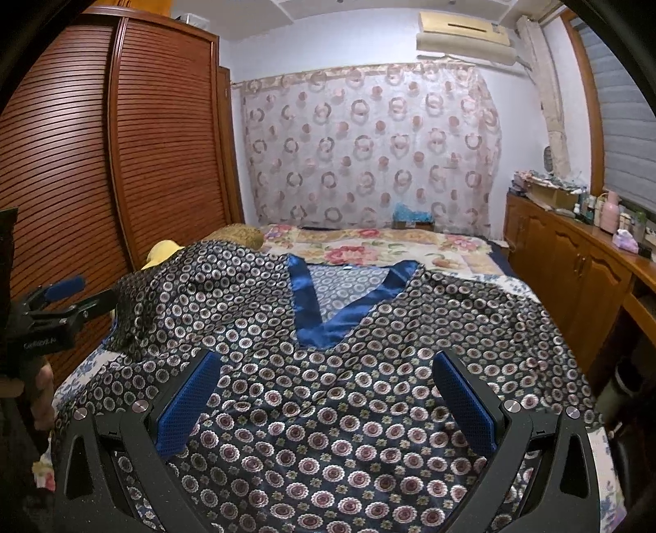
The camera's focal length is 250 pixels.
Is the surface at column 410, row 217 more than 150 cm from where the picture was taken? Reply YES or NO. YES
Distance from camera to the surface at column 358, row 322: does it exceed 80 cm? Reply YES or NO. NO
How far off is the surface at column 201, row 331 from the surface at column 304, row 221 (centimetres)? 206.0
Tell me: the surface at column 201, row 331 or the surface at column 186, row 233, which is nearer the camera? surface at column 201, row 331
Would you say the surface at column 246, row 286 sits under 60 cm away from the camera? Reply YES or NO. YES
